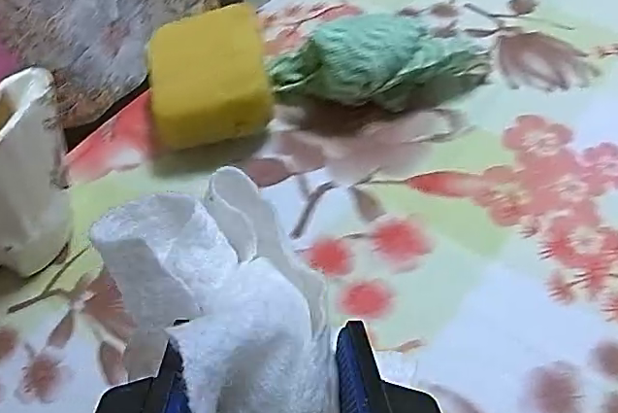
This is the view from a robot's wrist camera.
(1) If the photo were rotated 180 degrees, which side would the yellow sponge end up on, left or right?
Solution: right
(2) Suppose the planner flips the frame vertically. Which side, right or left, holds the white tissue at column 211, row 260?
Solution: left
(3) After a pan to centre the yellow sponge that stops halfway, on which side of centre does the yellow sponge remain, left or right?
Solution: left
